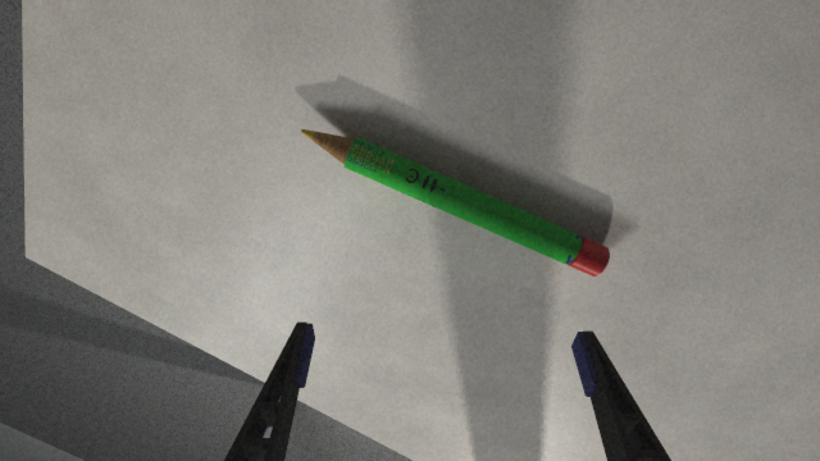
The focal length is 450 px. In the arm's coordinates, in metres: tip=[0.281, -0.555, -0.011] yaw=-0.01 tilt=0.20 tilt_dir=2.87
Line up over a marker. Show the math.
Marker: at (464, 201)
Spot straight below the gripper: (475, 179)
Offset right in the picture ≈ -0.003 m
Offset up in the picture ≈ -0.003 m
Picture right, in the arm's axes = (cos(yaw), sin(yaw)) = (cos(-0.01), sin(-0.01)) = (1.000, -0.010)
Picture up, in the arm's axes = (-sin(yaw), cos(yaw)) = (0.010, 1.000)
Move = offset right * picture right + offset up * picture up = -0.003 * (1.000, -0.010) + (-0.003) * (0.010, 1.000) = (-0.003, -0.003) m
New position = tip + move = (0.281, -0.555) + (-0.003, -0.003) = (0.278, -0.558) m
Length of the move = sqrt((-0.003)^2 + (-0.003)^2) = 0.004 m
Lined up to begin with (within 0.02 m)? 0.004 < 0.02, so yes
